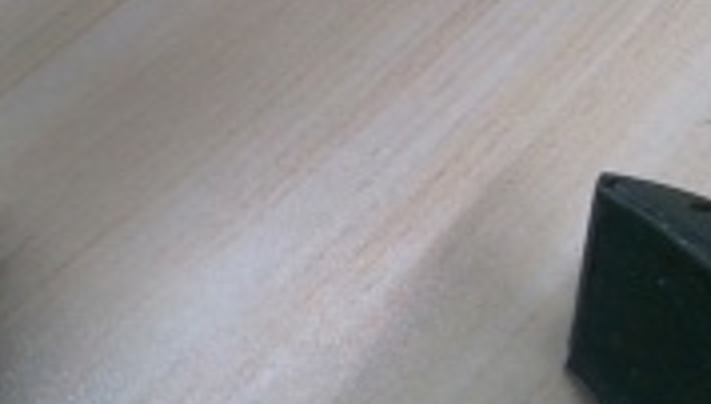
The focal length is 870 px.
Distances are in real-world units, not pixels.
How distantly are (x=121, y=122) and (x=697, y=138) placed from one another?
0.080 m

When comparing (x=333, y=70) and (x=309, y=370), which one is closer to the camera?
(x=309, y=370)

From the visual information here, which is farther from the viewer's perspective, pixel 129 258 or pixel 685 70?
pixel 685 70

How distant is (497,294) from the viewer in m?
0.116

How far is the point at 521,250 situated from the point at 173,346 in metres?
0.047

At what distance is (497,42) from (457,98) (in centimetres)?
1.3

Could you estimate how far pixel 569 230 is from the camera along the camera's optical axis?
0.402 feet

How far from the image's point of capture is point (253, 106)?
121mm

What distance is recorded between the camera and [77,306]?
10.3 cm

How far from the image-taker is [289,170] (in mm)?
118

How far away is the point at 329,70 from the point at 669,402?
6.4 cm

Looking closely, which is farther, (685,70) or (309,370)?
(685,70)

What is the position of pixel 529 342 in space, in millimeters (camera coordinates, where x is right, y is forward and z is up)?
(20, 114, -17)

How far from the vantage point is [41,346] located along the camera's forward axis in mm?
100

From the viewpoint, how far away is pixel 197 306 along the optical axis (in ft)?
0.350

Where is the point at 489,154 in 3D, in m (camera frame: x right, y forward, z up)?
(0.017, 0.125, 0.007)

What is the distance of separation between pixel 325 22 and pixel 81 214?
47mm

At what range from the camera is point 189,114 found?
0.119 metres

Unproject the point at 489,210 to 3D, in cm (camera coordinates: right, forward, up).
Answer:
(1.7, 12.1, -0.1)

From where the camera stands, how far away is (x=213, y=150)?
0.117 metres
